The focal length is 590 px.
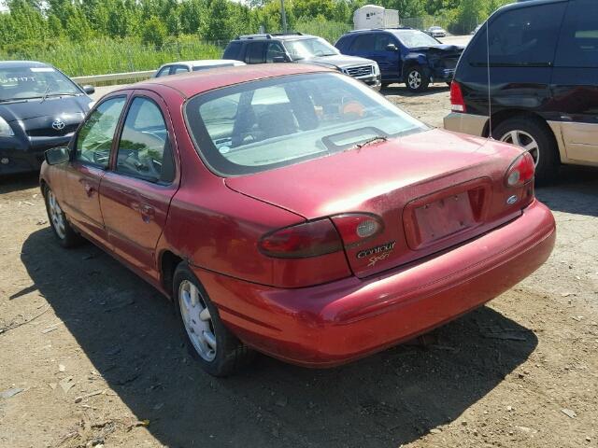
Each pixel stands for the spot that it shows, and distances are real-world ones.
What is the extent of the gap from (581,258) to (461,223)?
1935 millimetres

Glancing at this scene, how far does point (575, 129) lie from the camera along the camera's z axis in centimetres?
564

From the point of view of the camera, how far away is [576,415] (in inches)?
107

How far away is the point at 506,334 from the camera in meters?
3.45

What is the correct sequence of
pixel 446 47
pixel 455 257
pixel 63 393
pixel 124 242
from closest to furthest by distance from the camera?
pixel 455 257, pixel 63 393, pixel 124 242, pixel 446 47

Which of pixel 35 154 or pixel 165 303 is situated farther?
pixel 35 154

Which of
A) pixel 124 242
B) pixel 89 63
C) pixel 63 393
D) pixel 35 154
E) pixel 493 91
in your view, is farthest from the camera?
pixel 89 63

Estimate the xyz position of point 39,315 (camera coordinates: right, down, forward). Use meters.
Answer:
(-1.95, 0.68, 4.45)

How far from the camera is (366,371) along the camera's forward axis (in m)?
3.22

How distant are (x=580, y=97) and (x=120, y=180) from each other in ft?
13.9

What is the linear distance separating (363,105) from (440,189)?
1.17 m

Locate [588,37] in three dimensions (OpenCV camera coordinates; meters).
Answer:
(2.74, -1.77, 5.62)

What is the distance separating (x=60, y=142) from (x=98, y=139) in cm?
473

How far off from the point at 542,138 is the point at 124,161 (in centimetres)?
414

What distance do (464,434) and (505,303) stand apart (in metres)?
1.36

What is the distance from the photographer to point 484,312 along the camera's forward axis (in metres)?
3.73

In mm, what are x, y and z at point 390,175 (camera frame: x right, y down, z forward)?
(436, -230, 2836)

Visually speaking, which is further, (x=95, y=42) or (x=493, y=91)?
(x=95, y=42)

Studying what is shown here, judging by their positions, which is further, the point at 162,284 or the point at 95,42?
the point at 95,42

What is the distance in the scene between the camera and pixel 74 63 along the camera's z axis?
1208 inches

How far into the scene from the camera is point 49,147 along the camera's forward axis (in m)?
8.68

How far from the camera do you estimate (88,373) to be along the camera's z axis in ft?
11.7

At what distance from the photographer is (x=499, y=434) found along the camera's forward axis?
8.68 feet
